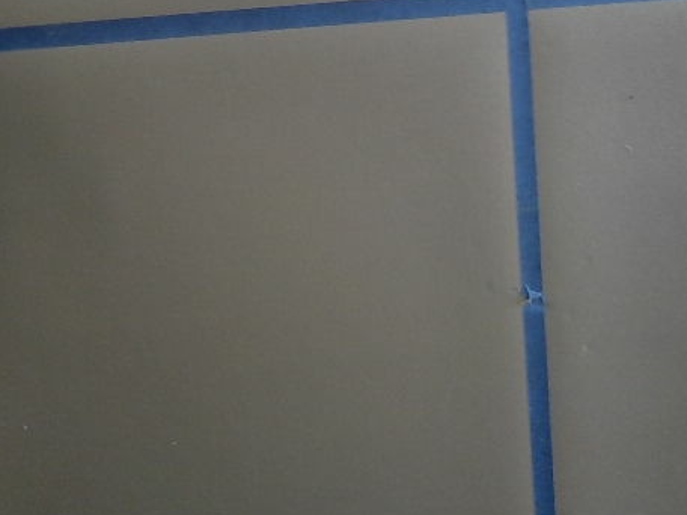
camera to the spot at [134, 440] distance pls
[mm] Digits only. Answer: 341
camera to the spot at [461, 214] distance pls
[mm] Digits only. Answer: 321
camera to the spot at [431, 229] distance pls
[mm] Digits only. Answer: 323
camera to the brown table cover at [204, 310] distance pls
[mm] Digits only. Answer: 332
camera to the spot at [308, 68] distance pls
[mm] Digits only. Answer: 314
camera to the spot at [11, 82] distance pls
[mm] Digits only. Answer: 318
